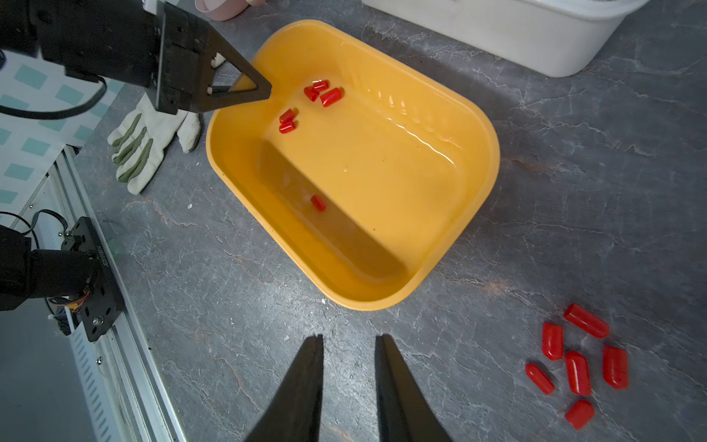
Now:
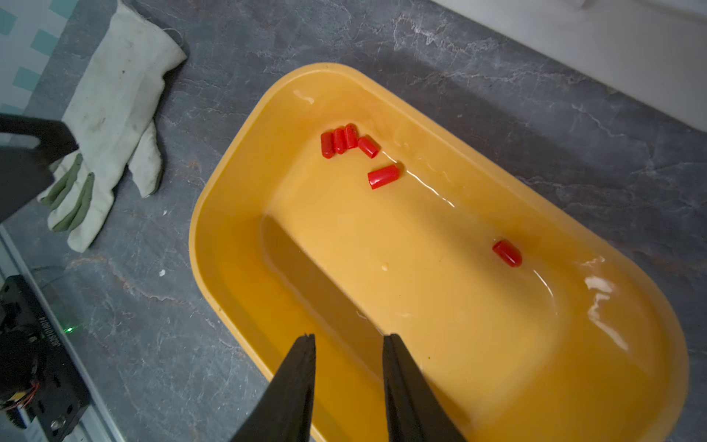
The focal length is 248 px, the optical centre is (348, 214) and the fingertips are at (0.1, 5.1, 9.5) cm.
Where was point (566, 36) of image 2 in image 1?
[457, 22]
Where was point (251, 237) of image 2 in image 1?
[252, 151]
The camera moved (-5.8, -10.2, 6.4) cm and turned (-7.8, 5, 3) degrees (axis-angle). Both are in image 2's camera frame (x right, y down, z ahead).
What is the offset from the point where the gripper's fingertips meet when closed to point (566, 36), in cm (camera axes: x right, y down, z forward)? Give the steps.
Match in image 1: (457, 22)
Lens distortion: small
Without the rotation = (457, 22) rotated by (7.8, -5, -3) degrees = (432, -36)
Disparity in x = 432 - 566 = -134 px
Pixels from centre = 432 - 348 = 84 px
Depth = (focal length * move right - pixels from centre * move ahead) / disparity = (248 * (-5.8) - 84 * 6.4) / (-134) = (-1438.4 - 537.6) / (-134) = -1976 / (-134) = 14.7 cm
Right of the camera ≈ 13.0 cm
Down from the camera ≈ -9.8 cm
Offset = (right, down, depth) - fingertips = (13.0, -9.8, 14.7) - (0.1, 5.1, 9.5) = (12.9, -14.9, 5.2) cm
Between the fingers? no
